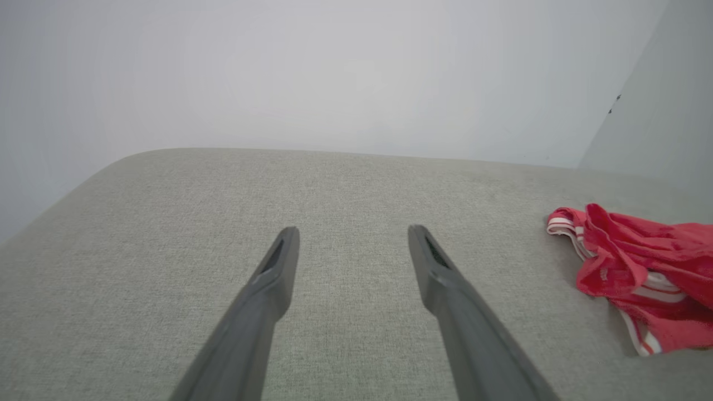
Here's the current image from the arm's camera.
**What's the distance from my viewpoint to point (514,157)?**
In this image, the depth of point (514,157) is roughly 70.6 cm.

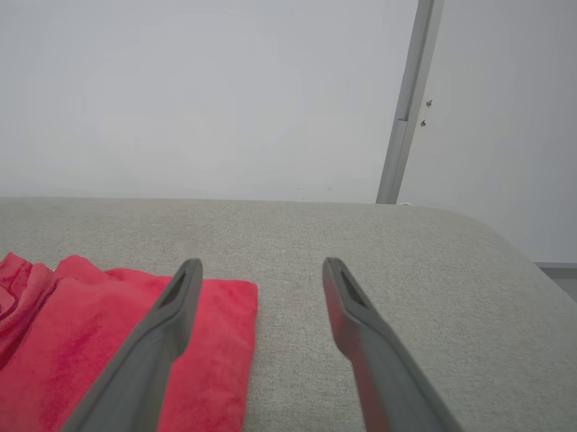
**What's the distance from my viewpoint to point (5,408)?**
In this image, the depth of point (5,408) is roughly 13.7 cm.

